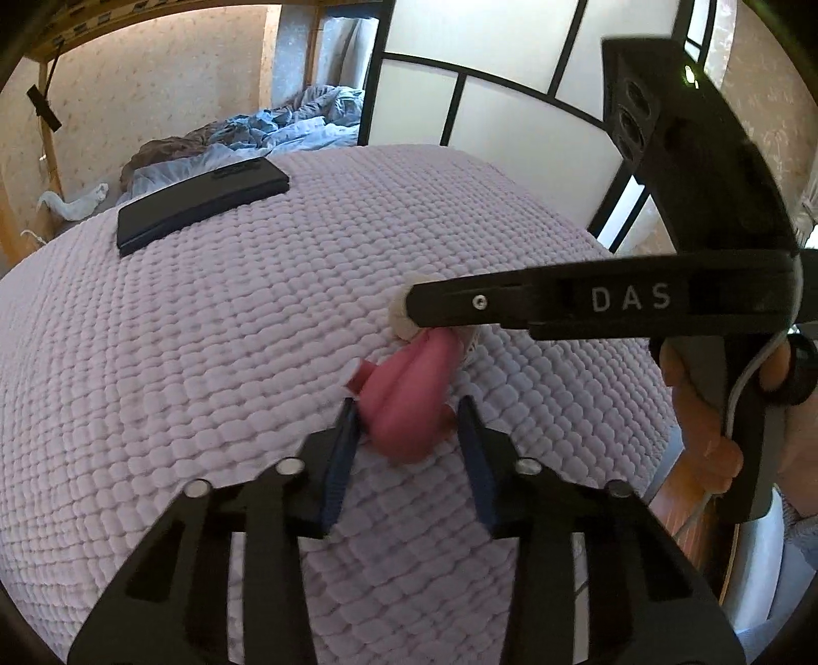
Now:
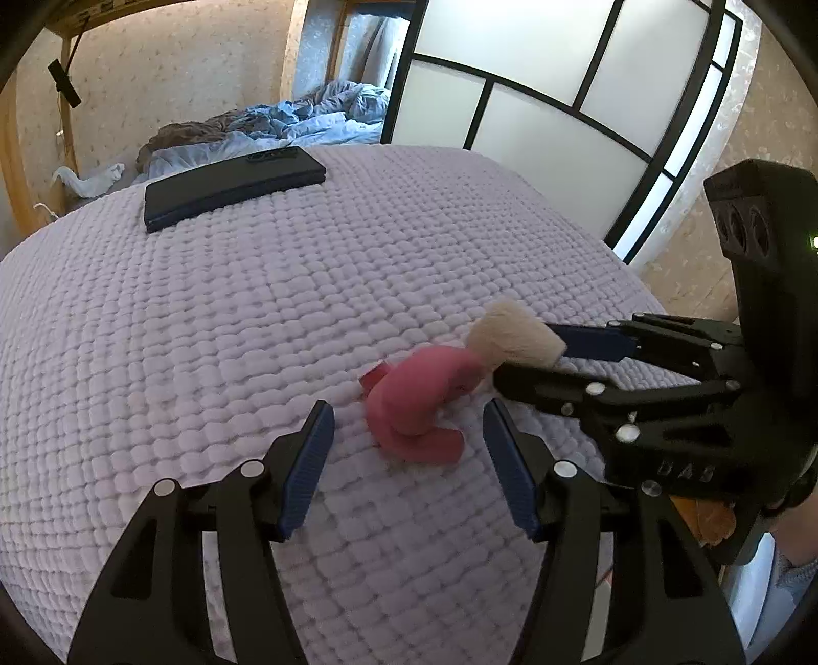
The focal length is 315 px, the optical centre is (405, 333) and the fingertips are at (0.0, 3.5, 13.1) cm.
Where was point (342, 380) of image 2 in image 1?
[299, 394]
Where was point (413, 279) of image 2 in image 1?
[374, 282]
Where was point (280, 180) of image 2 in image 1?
[244, 193]
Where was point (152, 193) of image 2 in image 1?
[123, 217]
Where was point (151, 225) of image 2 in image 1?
[123, 249]
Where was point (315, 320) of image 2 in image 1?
[274, 333]
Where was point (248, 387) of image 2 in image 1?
[209, 404]
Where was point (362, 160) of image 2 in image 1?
[328, 164]
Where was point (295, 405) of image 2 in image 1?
[254, 420]
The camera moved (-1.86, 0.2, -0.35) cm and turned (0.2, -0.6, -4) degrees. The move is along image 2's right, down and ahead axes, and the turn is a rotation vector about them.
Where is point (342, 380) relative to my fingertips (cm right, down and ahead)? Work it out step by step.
Match in image 1: (299, 394)
Lens distortion: too large to triangulate
Depth ≈ 12.8 cm
Right of the camera = (x − centre x) × depth / focal length = (342 − 405) × 12.8 / 315 = -2.6 cm
Down from the camera = (y − centre y) × depth / focal length = (380 − 333) × 12.8 / 315 = 1.9 cm
From the fingertips = (right, down, depth) − fingertips = (-2.6, 1.9, 12.8) − (0.0, 3.5, 13.1) = (-2.6, -1.6, -0.3) cm
Between the fingers? maybe
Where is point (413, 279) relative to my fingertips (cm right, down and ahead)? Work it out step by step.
Match in image 1: (374, 282)
Lens distortion: small
With the camera's turn undone = (374, 282) rotated by (-0.2, 0.6, 4) degrees = (381, 281)
Disparity in x = 381 − 413 = -32 px
Pixels from centre = 381 − 405 = -24 px
Depth = (focal length × move right − pixels from centre × move ahead) / disparity = (315 × (-1.86) − (-24) × (-0.35)) / (-32) = (-585.9 − 8.4) / (-32) = -594.3 / (-32) = 18.6 cm
Right of the camera = (x − centre x) × depth / focal length = (413 − 405) × 18.6 / 315 = 0.5 cm
Down from the camera = (y − centre y) × depth / focal length = (279 − 333) × 18.6 / 315 = -3.2 cm
From the fingertips = (right, down, depth) − fingertips = (0.5, -3.2, 18.6) − (0.0, 3.5, 13.1) = (0.5, -6.7, 5.5) cm
Between the fingers? no
